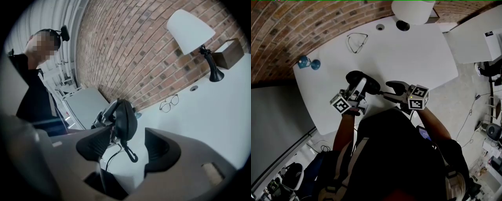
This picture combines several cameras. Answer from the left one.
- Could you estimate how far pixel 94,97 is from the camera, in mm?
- 836 mm
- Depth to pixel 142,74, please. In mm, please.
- 479 mm
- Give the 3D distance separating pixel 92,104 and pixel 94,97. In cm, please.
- 12.0 cm
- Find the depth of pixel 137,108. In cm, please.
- 72.6 cm
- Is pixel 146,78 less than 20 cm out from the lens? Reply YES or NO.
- NO
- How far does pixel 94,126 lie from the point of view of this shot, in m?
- 0.220 m
